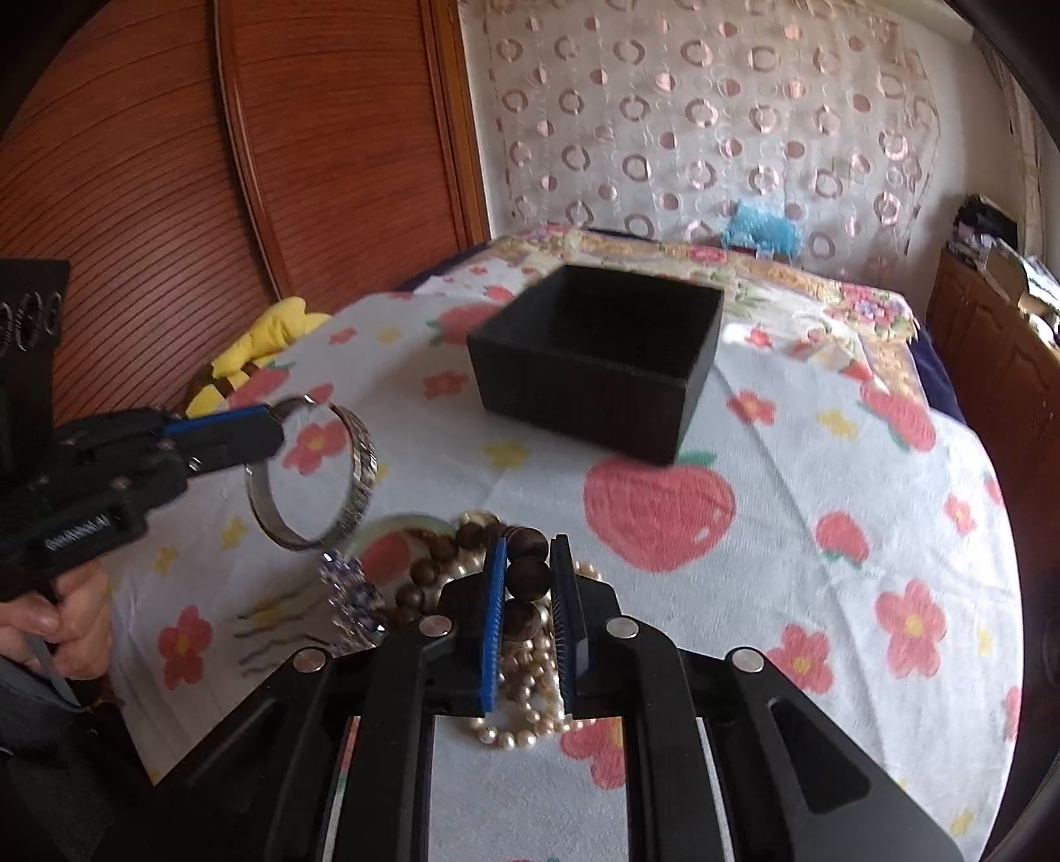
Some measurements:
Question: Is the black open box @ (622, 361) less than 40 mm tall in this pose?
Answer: no

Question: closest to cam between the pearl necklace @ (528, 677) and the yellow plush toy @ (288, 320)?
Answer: pearl necklace

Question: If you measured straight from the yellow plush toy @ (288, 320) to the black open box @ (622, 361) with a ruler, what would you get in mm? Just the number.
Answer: 571

